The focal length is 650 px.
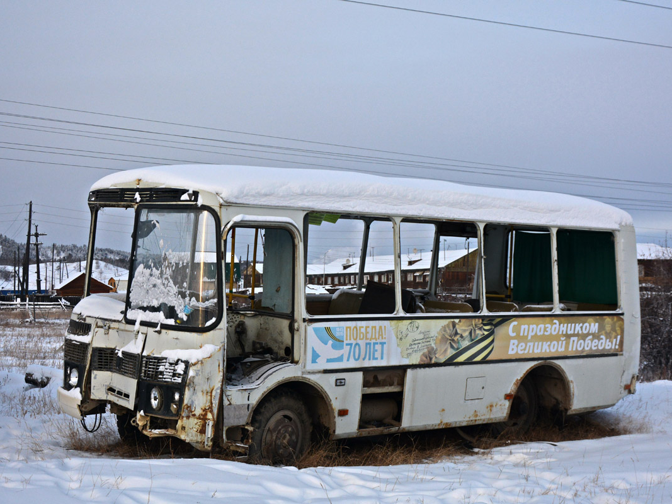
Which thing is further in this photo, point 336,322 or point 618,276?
point 618,276

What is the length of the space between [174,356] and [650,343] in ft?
44.4

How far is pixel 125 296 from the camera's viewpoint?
6.52m

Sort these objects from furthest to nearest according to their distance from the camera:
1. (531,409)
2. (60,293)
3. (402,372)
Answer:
(60,293) → (531,409) → (402,372)

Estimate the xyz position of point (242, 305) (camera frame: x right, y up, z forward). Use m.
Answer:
(-1.03, -0.60, 7.27)

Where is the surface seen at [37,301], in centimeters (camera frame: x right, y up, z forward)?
(-2221, -368, 4910)

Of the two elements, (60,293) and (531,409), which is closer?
(531,409)

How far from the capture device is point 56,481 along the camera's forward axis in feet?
15.4

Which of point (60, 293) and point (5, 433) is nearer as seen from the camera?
point (5, 433)

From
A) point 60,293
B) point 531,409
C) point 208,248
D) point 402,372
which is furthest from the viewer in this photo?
point 60,293

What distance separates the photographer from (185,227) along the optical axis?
585 centimetres

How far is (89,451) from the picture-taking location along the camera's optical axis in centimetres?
668

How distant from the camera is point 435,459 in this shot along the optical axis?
7.05 meters

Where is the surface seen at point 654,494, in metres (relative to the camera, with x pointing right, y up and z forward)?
(2.68, -2.04, 5.45)

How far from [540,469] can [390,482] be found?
1777 mm

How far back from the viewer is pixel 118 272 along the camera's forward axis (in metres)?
8.47

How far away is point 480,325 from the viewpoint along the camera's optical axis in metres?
7.46

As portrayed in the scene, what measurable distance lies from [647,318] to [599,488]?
11325mm

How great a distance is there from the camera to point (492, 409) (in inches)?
300

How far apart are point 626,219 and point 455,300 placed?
280 cm

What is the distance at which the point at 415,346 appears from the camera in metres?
6.88

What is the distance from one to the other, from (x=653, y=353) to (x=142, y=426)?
44.5ft

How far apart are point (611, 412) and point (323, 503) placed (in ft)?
21.5
